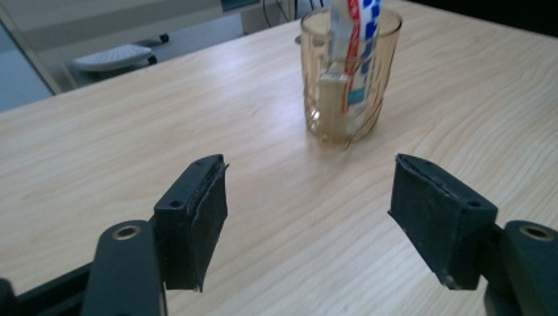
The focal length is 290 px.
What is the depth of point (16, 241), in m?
0.215
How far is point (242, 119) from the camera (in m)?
0.306
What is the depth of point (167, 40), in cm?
211.4
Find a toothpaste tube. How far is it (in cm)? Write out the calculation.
Location: (359, 28)
Endpoints: (330, 55), (371, 57)
Apparent span = √((371 - 330)² + (57 - 55)²) = 41 px
Physical span ≈ 2.9 cm
Distance from the camera = focal length × physical span / apparent span = 290 × 2.9 / 41 = 20.5 cm
